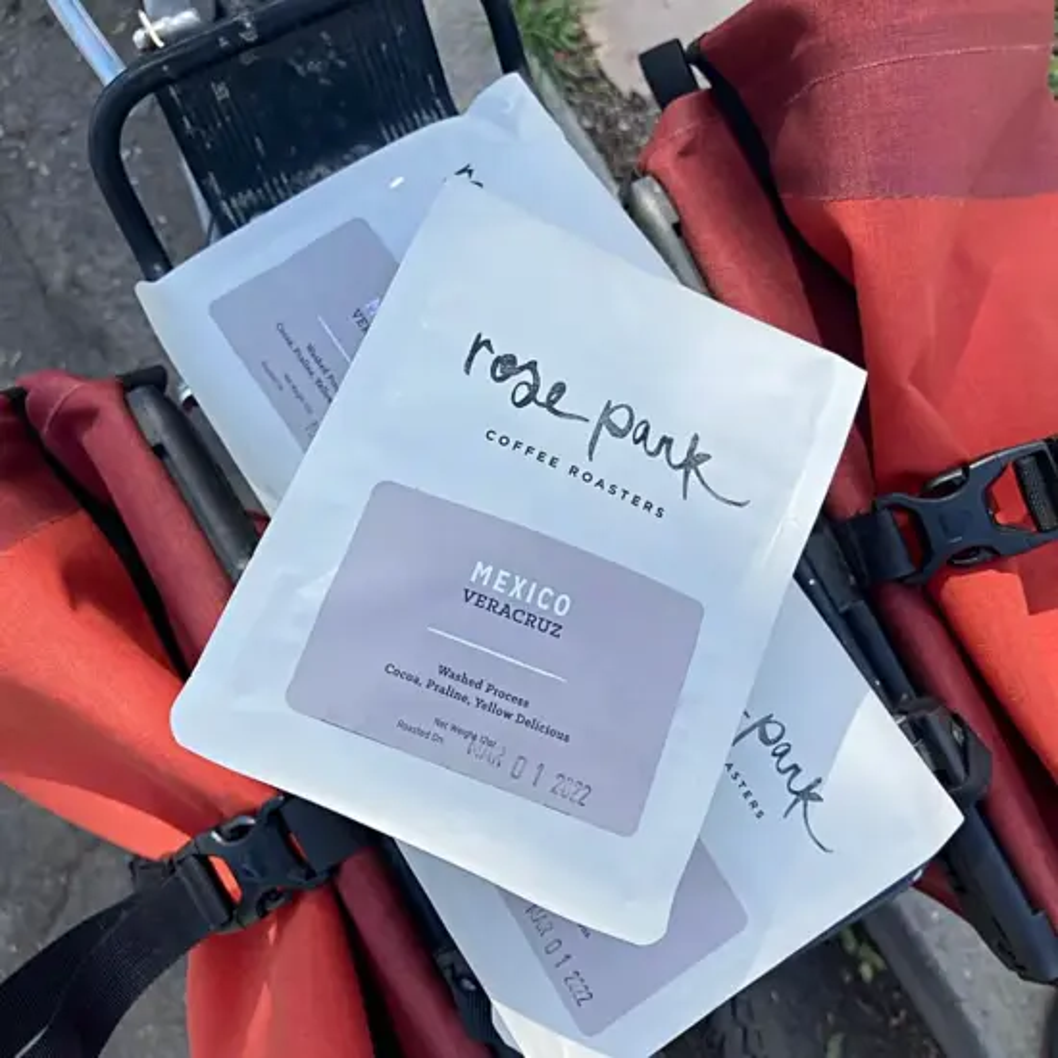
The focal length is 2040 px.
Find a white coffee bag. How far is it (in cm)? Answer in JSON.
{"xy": [526, 562], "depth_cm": 68.4}
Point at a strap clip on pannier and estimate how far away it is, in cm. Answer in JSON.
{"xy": [247, 866], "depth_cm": 68.4}
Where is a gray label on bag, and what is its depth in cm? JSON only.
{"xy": [499, 656], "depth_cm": 68.0}
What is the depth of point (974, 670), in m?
0.732
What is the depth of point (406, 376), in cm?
69.5
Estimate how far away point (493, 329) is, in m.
0.700
